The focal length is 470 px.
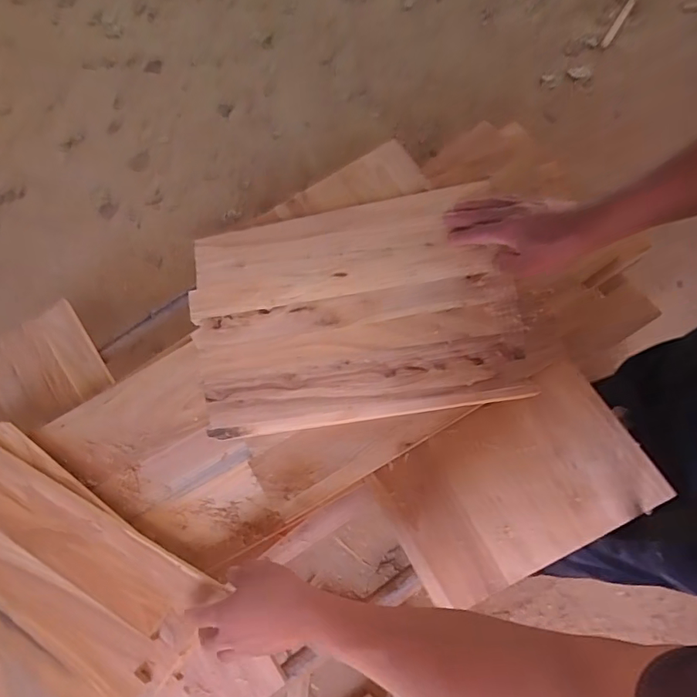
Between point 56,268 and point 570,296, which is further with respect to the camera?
point 56,268

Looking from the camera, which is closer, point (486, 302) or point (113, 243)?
point (486, 302)

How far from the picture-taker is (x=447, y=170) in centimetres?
76.9

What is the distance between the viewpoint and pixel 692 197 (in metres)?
0.48

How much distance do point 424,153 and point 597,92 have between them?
62.1 centimetres

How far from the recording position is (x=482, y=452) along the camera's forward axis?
1.929ft

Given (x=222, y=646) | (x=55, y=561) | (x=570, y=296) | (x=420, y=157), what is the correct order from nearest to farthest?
(x=222, y=646) < (x=55, y=561) < (x=570, y=296) < (x=420, y=157)

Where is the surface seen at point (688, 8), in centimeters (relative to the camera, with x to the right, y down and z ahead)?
(116.7, -116.9, 194.6)

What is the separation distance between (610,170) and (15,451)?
1899 mm

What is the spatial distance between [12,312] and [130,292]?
1.146 ft

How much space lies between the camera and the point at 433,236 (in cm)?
65.4

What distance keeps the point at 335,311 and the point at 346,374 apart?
0.291 feet

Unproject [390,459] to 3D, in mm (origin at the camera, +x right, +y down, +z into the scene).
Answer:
(49, 139, 581)

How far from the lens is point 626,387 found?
81.7cm

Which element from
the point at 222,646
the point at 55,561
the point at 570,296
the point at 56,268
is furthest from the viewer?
the point at 56,268

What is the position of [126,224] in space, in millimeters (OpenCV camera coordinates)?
(-717, -394, 1493)

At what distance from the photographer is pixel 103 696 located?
0.46 metres

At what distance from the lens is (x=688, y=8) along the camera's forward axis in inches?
76.47

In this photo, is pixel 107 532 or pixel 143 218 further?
pixel 143 218

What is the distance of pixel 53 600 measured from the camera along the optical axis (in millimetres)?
505

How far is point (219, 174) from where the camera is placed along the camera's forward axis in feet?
5.23

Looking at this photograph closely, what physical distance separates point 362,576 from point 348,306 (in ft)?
2.64

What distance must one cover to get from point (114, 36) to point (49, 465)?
182.7 centimetres
